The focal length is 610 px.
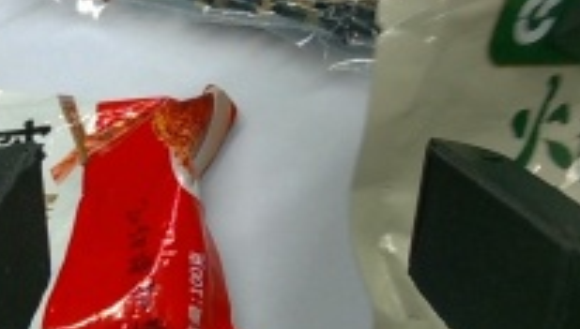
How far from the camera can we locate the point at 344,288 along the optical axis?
0.716 ft

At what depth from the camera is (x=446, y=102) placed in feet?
0.51

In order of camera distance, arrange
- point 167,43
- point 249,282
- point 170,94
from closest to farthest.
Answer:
point 249,282, point 170,94, point 167,43

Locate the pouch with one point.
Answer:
(570, 156)

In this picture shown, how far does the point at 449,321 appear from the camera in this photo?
0.336 feet

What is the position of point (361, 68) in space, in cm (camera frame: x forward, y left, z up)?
(29.6, -3.2, 4.4)

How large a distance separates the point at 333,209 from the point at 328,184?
0.01 m

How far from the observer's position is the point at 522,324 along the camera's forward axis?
0.283 ft

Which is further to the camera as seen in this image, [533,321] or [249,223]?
[249,223]

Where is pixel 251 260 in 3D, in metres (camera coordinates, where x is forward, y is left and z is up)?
(0.223, 0.014, -0.035)

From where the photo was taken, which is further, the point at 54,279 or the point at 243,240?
the point at 243,240

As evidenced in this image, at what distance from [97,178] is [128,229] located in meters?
0.04

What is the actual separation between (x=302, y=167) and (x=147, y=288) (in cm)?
9.6

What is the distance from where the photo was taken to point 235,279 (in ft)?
0.71

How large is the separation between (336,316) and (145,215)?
7.4 cm

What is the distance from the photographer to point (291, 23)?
297 mm

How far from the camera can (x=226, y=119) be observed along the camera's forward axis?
0.26 meters

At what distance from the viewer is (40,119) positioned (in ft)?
0.83
